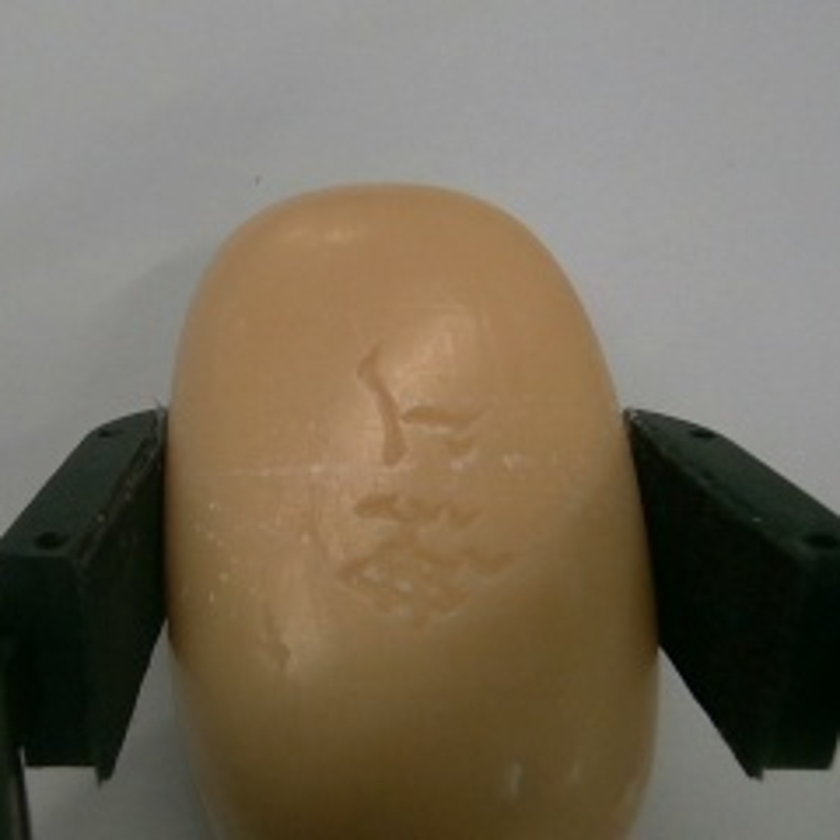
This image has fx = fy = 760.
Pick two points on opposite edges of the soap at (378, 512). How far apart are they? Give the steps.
True span ≈ 5.4 cm
Edge pixels: (166, 512), (638, 512)
Span in pixels = 638 − 166 = 472 px
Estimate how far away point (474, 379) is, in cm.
8.6
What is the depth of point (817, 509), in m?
0.073
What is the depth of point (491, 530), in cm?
7.9
